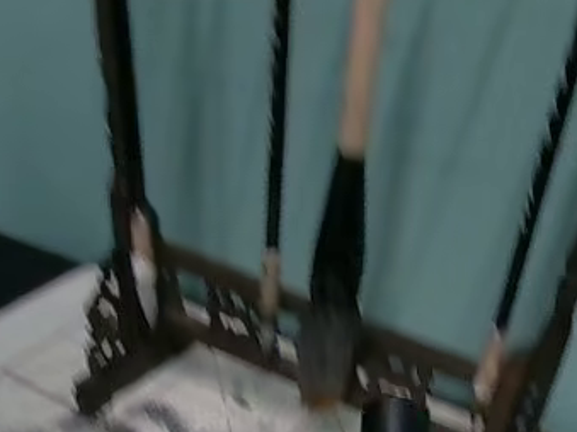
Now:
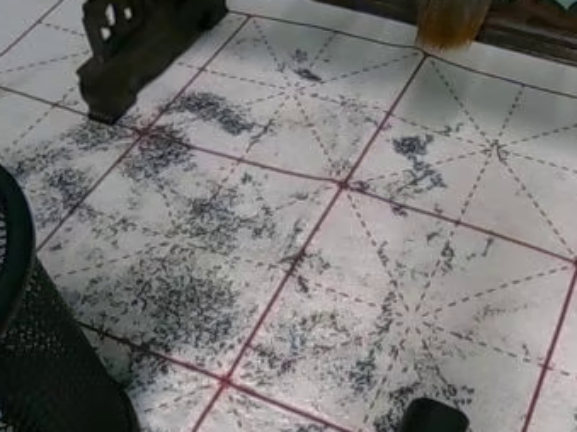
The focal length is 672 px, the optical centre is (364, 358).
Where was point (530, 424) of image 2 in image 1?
out of view
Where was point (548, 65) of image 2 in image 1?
hidden
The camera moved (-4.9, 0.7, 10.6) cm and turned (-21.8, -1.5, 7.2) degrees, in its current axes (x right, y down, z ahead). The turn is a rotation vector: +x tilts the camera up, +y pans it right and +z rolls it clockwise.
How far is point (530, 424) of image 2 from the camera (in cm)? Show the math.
In image 1: out of view, so can't triangulate
Depth by eye: about 21.9 cm
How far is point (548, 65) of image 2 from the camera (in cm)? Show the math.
In image 1: hidden, so can't triangulate
Depth by eye: about 32.1 cm
